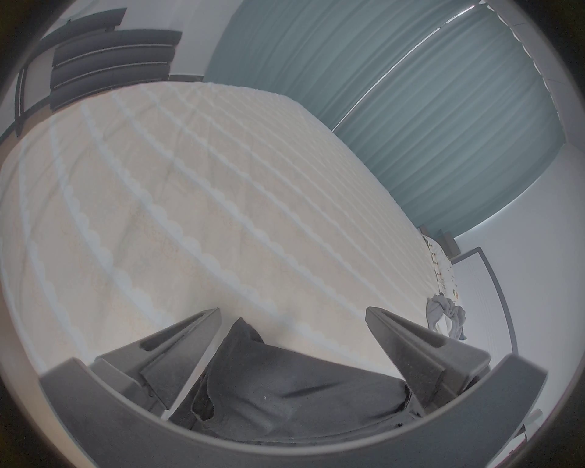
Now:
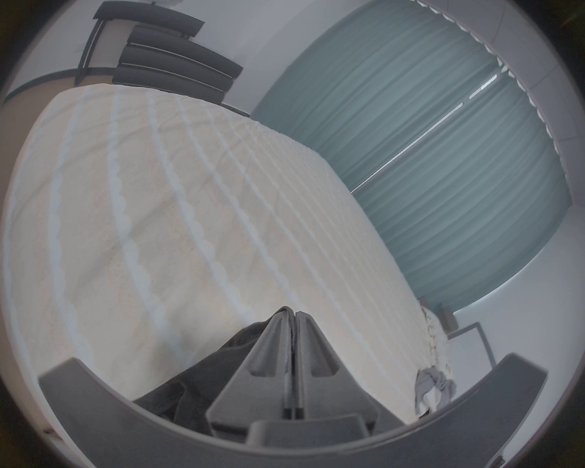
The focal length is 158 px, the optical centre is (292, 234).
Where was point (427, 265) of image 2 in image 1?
[423, 194]
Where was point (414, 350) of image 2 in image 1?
[420, 281]
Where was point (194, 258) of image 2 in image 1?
[182, 259]
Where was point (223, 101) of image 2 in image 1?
[170, 72]
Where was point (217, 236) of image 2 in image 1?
[197, 227]
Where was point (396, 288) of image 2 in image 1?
[395, 222]
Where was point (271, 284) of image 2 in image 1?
[266, 256]
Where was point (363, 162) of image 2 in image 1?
[339, 96]
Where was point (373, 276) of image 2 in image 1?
[369, 216]
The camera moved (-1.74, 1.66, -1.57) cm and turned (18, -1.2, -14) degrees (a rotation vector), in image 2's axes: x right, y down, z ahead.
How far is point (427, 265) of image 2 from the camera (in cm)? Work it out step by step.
In image 1: (423, 194)
Lens distortion: too large to triangulate
Depth by eye ≈ 117.6 cm
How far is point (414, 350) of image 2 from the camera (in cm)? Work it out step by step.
In image 1: (420, 281)
Lens distortion: too large to triangulate
Depth by eye ≈ 46.6 cm
